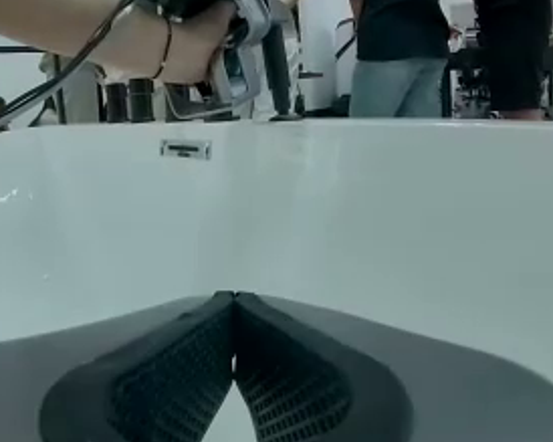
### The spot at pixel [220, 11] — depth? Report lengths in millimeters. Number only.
212

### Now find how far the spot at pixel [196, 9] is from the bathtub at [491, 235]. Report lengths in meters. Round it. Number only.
0.32

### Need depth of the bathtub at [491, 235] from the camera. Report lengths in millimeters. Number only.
245

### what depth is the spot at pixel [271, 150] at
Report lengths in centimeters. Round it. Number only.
34

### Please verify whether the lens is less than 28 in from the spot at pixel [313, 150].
Yep.

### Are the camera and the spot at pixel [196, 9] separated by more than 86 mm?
Yep.

